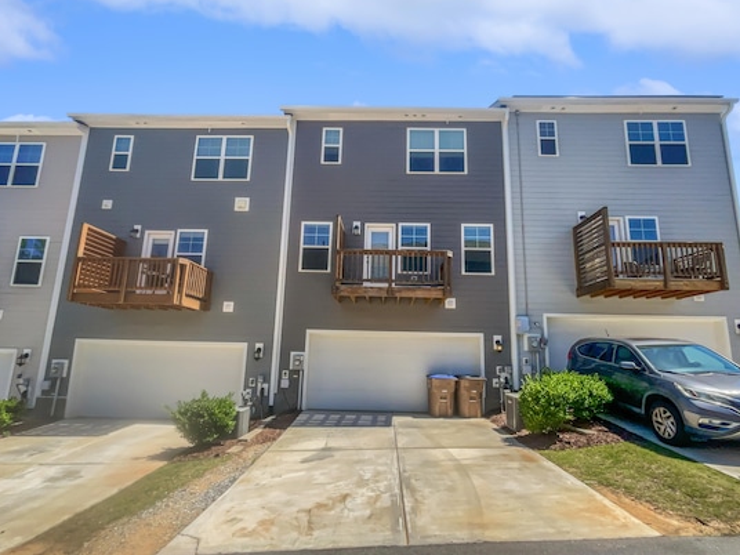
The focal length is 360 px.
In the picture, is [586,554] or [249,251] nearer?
[586,554]

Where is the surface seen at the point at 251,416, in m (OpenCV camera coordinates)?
(-3.18, 3.74, 9.64)

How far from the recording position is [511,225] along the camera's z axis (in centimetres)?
1085

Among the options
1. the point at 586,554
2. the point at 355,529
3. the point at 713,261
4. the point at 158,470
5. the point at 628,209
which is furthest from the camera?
the point at 628,209

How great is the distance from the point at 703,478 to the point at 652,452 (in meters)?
0.98

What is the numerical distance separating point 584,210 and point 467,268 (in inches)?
157

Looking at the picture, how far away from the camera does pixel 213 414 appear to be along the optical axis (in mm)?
6962

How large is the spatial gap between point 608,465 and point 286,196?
10.1m

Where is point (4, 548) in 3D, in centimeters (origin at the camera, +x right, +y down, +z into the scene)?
(-367, 273, 359)

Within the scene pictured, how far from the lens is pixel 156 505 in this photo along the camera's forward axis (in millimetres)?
4413

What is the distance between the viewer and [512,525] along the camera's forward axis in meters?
3.54

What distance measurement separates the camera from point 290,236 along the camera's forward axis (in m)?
11.0

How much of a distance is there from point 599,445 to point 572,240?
6576mm

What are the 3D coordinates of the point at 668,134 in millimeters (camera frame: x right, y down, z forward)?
(9319, -4445, 11270)

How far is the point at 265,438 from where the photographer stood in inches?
291

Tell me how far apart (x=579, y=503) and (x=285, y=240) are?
9.26m

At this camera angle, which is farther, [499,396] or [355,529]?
[499,396]

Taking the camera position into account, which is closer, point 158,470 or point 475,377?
point 158,470

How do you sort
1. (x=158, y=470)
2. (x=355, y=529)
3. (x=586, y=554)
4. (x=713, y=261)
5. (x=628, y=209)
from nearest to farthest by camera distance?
(x=586, y=554)
(x=355, y=529)
(x=158, y=470)
(x=713, y=261)
(x=628, y=209)

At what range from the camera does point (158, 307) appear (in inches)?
385

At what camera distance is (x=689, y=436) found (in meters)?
5.43

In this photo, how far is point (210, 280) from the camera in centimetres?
1062

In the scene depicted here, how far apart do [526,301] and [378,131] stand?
23.1 feet
